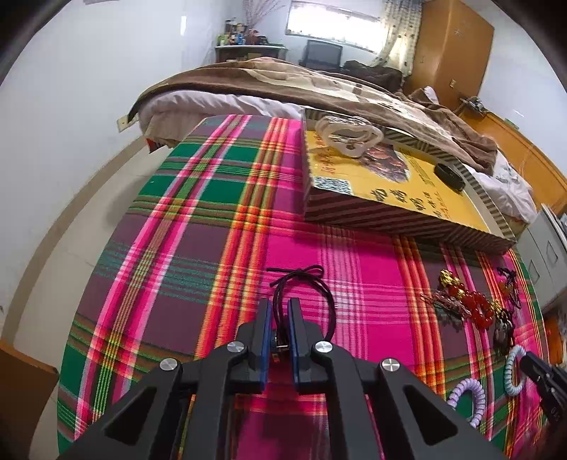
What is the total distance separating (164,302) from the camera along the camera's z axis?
0.403 ft

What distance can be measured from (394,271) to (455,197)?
0.760 ft

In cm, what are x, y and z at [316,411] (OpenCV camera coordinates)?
(1.9, 9.0, 9.4)

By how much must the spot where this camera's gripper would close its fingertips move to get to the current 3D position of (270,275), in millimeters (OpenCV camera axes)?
(-7, -16, 16)

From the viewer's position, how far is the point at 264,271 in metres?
0.147

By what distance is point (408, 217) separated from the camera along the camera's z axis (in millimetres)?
162

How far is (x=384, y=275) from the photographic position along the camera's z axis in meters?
0.156

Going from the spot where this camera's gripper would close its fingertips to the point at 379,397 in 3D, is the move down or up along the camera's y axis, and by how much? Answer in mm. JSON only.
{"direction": "down", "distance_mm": 18}

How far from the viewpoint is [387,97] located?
1233mm

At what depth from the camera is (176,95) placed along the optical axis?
49.0 centimetres

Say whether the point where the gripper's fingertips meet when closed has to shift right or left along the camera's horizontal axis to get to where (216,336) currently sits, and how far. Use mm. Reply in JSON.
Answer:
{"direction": "left", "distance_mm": 37}

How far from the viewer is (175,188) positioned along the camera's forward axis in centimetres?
19.1

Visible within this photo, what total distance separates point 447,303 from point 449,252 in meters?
0.079

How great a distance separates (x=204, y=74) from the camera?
56.7 centimetres

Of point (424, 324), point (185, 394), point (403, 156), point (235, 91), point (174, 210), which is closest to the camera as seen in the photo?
point (185, 394)

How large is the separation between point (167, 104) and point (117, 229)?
1.943 feet

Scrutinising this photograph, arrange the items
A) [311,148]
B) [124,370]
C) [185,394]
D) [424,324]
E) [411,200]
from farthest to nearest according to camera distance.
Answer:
[311,148] > [411,200] > [424,324] > [124,370] > [185,394]

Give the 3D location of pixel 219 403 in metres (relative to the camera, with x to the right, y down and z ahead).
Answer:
(-0.018, 0.046, 0.051)

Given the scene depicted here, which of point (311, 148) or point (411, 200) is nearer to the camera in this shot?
point (411, 200)

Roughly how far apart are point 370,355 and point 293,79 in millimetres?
1027

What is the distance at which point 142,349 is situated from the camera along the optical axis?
10.1 centimetres

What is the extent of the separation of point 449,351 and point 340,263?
119 millimetres

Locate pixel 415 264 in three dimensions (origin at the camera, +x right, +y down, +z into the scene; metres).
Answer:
(0.120, 0.015, 0.168)

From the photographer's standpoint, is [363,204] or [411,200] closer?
[363,204]

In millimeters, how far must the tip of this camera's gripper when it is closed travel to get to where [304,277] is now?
28

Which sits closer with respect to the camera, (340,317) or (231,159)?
(340,317)

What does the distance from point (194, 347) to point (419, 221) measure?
0.652 feet
